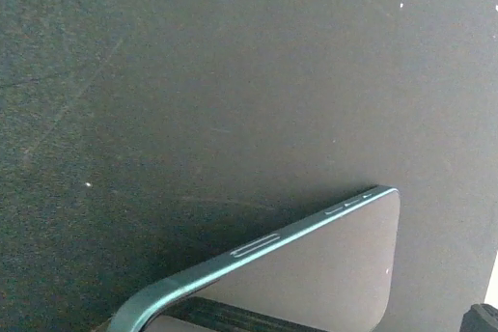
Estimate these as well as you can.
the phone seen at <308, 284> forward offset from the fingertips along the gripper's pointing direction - 0.04 m.
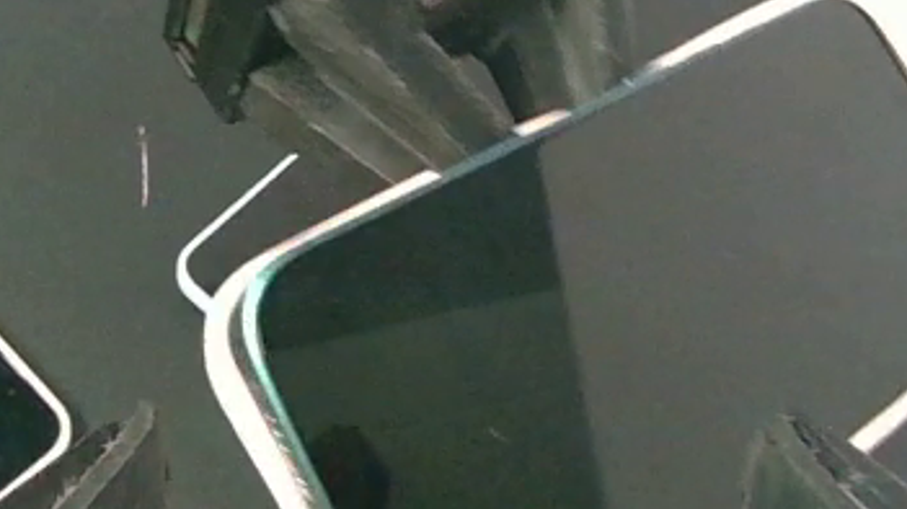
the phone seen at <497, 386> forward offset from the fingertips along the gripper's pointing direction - 0.04 m.
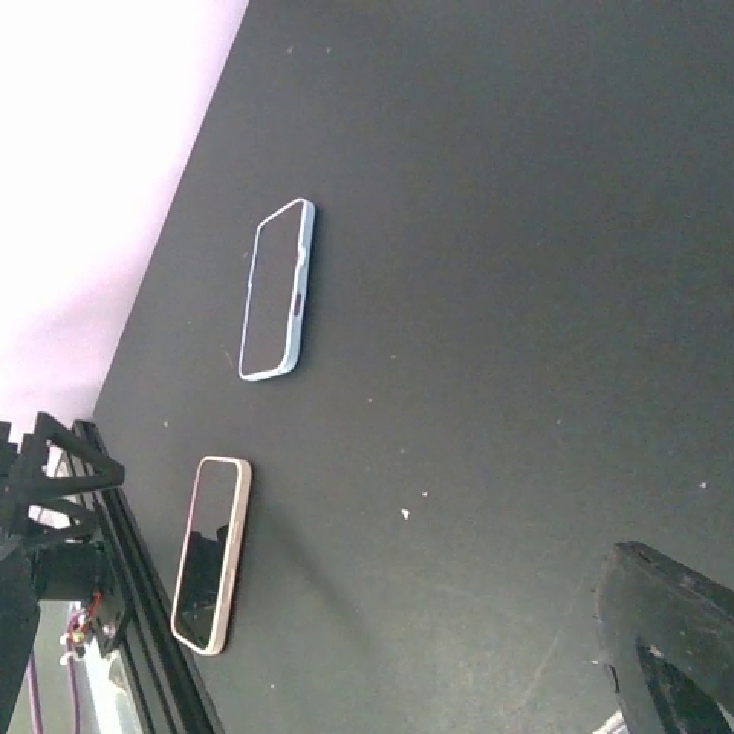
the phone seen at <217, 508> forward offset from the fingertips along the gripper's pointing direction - 0.32 m.
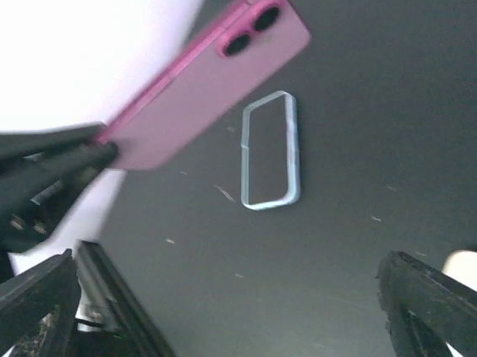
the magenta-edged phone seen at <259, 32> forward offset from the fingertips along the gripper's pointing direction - 0.10 m.
